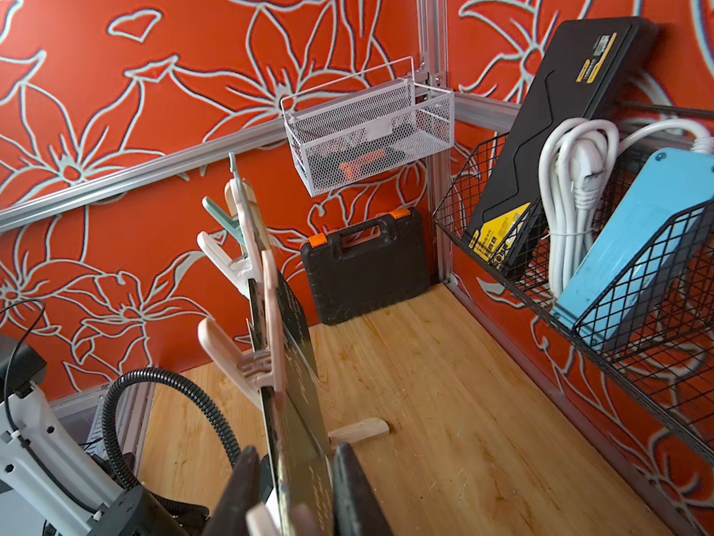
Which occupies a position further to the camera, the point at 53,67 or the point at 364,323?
the point at 364,323

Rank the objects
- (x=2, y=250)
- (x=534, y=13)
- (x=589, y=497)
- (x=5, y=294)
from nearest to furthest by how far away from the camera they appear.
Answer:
(x=534, y=13)
(x=589, y=497)
(x=2, y=250)
(x=5, y=294)

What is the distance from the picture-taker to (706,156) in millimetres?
305

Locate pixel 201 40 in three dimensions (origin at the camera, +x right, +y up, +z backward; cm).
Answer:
(-25.6, 34.8, -54.5)

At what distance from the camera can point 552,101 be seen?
40.1cm

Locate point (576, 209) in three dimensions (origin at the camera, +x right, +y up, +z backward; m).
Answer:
(0.194, 0.050, -0.363)

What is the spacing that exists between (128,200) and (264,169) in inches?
10.47

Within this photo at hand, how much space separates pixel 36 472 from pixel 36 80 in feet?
1.783

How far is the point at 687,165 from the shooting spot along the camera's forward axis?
31.2cm

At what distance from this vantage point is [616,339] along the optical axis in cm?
33.9

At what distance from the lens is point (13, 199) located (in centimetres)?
54.8

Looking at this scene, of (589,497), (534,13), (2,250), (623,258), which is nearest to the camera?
(623,258)

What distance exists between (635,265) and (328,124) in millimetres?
495

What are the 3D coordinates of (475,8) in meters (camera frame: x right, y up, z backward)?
(0.171, 0.361, -0.563)

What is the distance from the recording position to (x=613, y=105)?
0.393 metres

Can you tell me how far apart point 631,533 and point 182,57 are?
2.844 ft

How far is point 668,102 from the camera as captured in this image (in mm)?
377

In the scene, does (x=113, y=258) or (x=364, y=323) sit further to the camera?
(x=364, y=323)

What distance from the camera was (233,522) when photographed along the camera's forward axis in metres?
0.068

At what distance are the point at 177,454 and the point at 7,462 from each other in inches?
15.08

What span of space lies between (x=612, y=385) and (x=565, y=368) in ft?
0.264

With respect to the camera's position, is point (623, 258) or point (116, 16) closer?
point (623, 258)

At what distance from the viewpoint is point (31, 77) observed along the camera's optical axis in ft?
1.584
